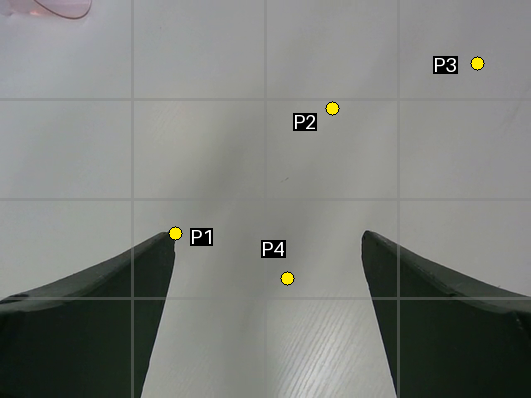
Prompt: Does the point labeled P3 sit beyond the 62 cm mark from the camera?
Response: Nope

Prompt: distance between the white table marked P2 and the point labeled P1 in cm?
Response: Best guess: 23.0 cm.

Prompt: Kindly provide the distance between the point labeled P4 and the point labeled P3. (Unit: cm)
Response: That's roughly 34.2 cm.

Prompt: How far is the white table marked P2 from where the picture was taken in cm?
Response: Roughly 38.1 cm.

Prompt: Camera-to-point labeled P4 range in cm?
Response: 34.1 cm or so.

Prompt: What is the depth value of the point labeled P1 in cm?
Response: The point labeled P1 sits about 35.5 cm away.

